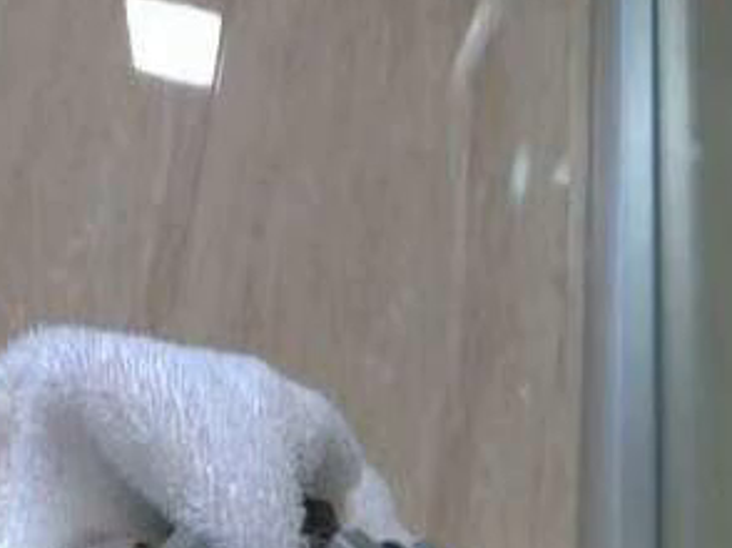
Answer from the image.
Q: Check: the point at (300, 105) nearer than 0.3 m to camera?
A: no
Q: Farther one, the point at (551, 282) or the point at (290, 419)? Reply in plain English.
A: Measured from the camera, the farther of the point at (551, 282) and the point at (290, 419) is the point at (551, 282).
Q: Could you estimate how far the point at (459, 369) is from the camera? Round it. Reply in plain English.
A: The camera's distance to the point at (459, 369) comes out to 0.44 m.
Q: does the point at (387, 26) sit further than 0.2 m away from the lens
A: yes
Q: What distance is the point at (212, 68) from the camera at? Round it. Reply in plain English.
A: The point at (212, 68) appears at a camera distance of 0.47 m.
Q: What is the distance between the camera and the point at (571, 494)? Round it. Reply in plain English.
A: The point at (571, 494) is at a depth of 0.44 m.
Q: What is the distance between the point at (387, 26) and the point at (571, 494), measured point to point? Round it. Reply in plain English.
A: The 3D distance between the point at (387, 26) and the point at (571, 494) comes to 0.22 m.
